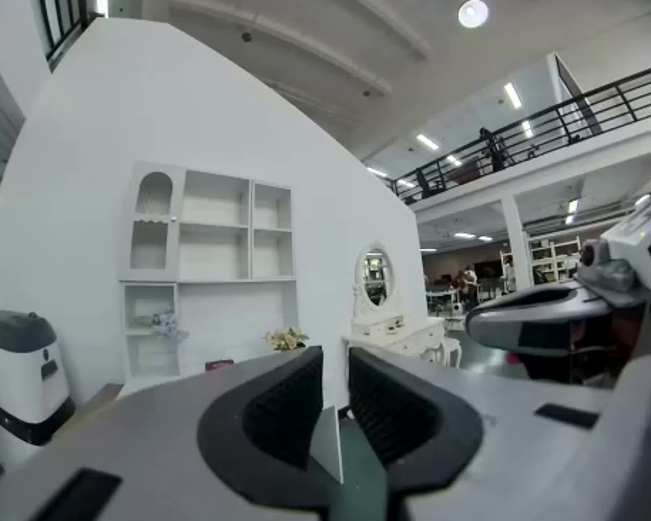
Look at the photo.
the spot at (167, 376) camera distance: 94 centimeters
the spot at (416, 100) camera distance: 422 centimeters
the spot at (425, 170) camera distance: 469 centimeters
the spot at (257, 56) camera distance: 342 centimeters
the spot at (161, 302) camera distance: 113 centimeters
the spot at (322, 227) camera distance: 185 centimeters
